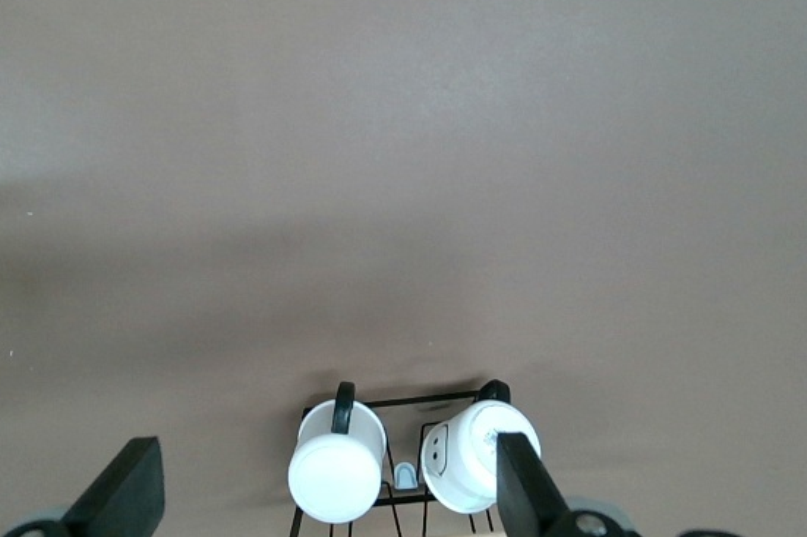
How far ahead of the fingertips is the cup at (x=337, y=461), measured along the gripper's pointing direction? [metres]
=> 0.349
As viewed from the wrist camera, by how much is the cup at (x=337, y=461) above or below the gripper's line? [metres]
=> down by 0.193
